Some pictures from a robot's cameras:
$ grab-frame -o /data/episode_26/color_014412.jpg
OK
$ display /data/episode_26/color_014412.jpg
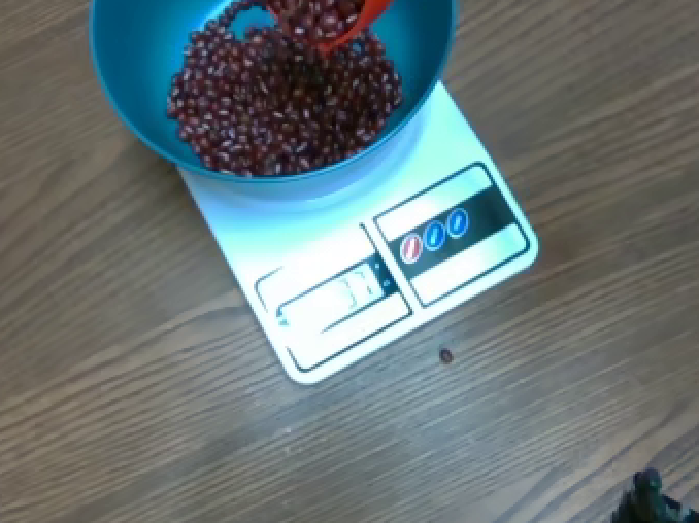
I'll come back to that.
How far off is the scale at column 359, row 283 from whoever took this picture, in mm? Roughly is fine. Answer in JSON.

{"estimate_mm": 361}

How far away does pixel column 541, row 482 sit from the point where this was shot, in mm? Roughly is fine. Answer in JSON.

{"estimate_mm": 354}

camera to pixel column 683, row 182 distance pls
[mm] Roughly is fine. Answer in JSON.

{"estimate_mm": 392}

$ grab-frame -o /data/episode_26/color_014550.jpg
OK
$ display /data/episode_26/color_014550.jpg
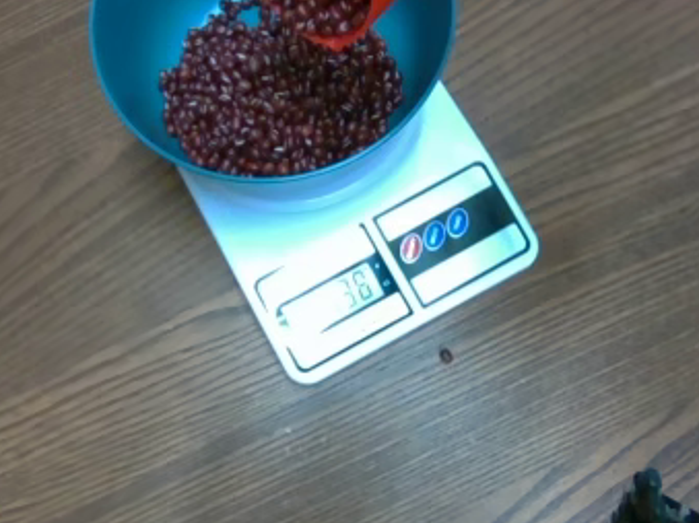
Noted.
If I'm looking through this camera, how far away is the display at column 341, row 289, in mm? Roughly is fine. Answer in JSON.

{"estimate_mm": 359}

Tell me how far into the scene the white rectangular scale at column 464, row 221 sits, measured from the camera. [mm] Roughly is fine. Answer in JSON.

{"estimate_mm": 368}

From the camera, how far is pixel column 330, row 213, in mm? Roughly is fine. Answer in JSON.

{"estimate_mm": 365}

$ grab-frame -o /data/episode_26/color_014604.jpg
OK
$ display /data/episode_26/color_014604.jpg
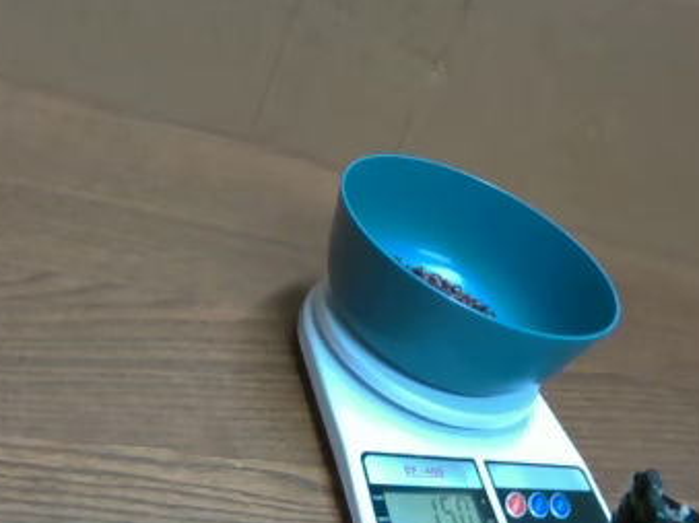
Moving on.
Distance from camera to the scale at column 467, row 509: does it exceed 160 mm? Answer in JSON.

{"estimate": true}

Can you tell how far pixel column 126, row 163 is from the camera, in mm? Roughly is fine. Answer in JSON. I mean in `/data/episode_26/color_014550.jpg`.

{"estimate_mm": 398}

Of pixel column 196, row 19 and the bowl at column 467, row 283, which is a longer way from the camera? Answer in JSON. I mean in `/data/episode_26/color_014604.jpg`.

{"estimate": "pixel column 196, row 19"}

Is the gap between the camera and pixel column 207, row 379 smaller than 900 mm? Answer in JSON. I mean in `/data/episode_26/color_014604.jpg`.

{"estimate": true}

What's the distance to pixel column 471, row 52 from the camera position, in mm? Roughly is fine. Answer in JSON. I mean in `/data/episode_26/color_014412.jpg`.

{"estimate_mm": 413}

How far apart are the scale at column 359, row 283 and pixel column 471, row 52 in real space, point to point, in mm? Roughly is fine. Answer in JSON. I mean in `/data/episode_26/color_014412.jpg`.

{"estimate_mm": 162}

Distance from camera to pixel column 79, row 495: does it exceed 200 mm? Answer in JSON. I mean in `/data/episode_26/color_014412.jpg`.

{"estimate": true}

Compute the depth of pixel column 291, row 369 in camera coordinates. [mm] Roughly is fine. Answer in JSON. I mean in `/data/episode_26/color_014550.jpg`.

{"estimate_mm": 353}

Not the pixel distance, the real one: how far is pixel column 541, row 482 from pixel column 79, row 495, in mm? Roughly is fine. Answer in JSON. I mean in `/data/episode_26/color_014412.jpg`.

{"estimate_mm": 249}

